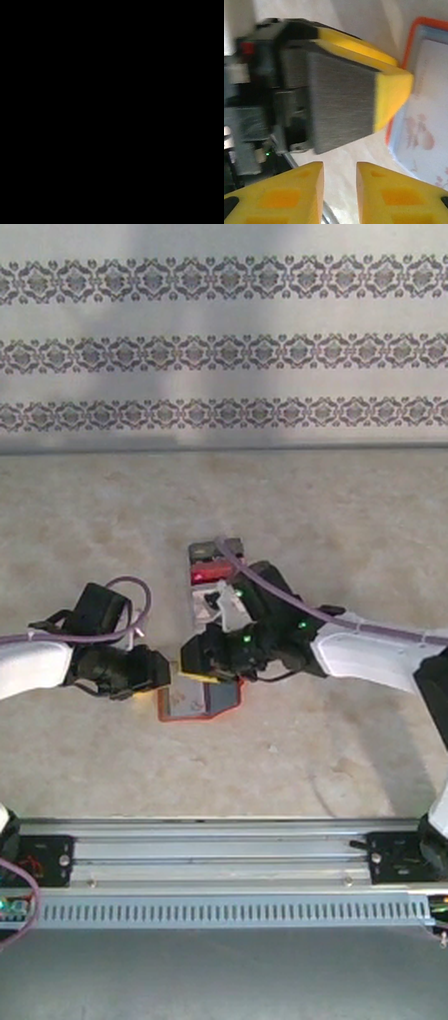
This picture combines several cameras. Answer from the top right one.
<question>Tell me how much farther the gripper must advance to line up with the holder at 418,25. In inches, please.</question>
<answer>Approximately 3.0 in.</answer>
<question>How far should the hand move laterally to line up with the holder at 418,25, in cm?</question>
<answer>Just about 4.9 cm right.</answer>
